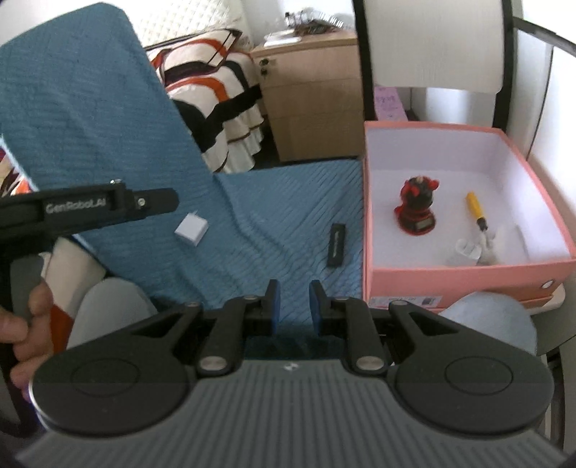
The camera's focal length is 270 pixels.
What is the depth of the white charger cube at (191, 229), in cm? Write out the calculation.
Physical size ~ 5.8 cm
Edges: (184, 240), (200, 216)
Apparent size = sqrt((200 - 184)**2 + (240 - 216)**2) = 29 px
Distance = focal length * physical size / apparent size = 270 * 5.8 / 29 = 54.0 cm
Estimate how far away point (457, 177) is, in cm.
49.2
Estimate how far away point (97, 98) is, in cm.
32.7
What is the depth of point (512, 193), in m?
0.386
